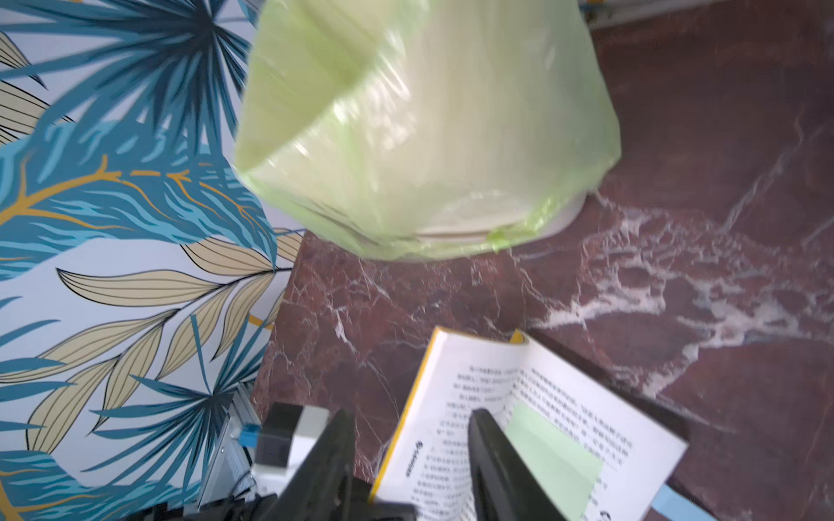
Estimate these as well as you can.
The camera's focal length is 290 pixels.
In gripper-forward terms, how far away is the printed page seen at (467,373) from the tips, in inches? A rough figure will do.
4in from the fingertips.

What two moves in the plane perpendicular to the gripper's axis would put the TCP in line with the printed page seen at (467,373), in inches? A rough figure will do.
Move the gripper 2in to the right and 4in down.

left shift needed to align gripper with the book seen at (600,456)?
nope

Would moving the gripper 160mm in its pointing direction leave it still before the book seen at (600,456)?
nope

